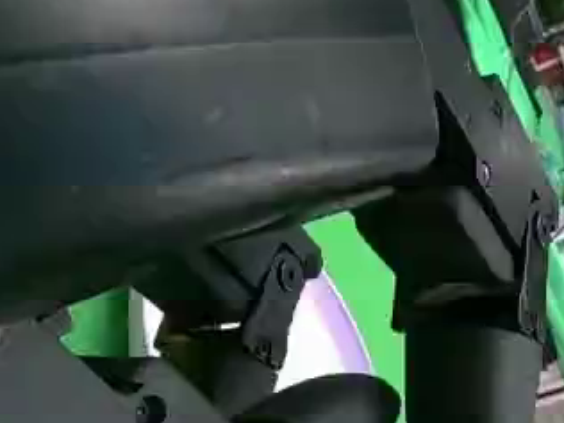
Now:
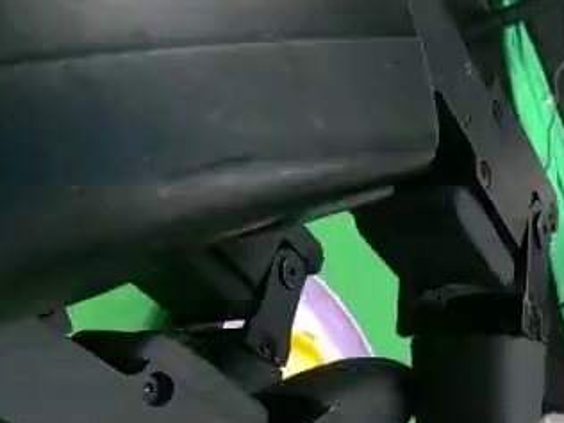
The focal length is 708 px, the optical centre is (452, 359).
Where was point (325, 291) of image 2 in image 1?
hidden
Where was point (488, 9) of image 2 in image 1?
out of view
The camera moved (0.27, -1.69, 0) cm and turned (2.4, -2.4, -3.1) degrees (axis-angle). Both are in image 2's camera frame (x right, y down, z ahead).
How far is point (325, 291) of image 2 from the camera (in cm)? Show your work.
Match in image 1: hidden, so can't triangulate
Depth by eye ~ 40.1 cm
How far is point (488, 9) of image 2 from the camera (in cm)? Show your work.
Match in image 1: out of view, so can't triangulate
Depth by eye ~ 93.4 cm
